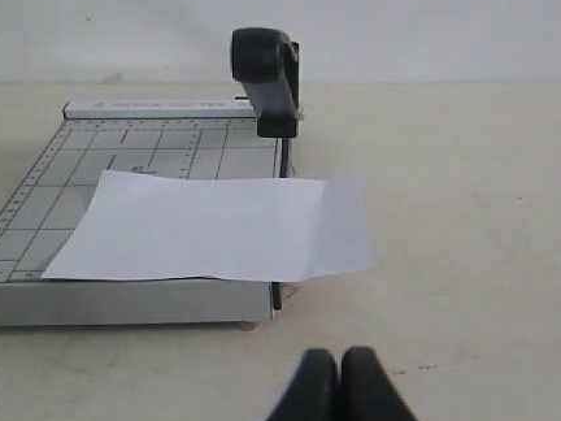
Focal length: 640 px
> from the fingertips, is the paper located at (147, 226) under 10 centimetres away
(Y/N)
N
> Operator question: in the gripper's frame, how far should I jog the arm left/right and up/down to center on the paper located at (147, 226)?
left 11.6 centimetres / down 6.8 centimetres
